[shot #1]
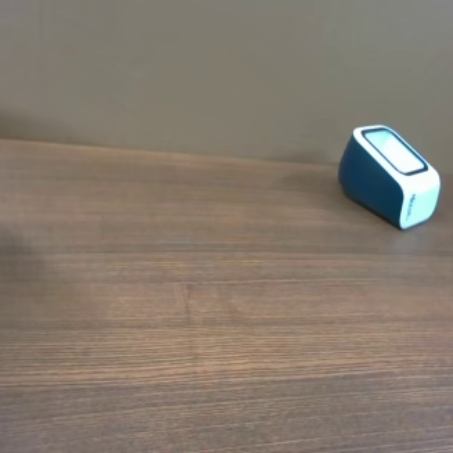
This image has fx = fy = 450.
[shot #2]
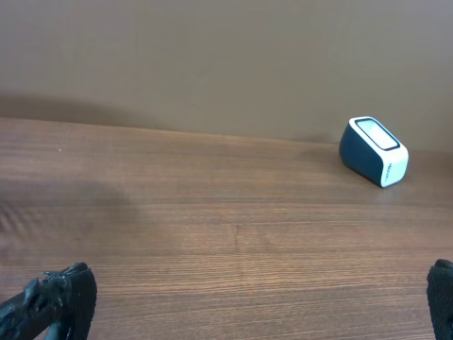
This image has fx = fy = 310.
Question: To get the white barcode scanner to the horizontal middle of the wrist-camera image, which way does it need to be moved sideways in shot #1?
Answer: Left.

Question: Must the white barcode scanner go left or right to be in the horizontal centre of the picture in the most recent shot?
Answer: Left.

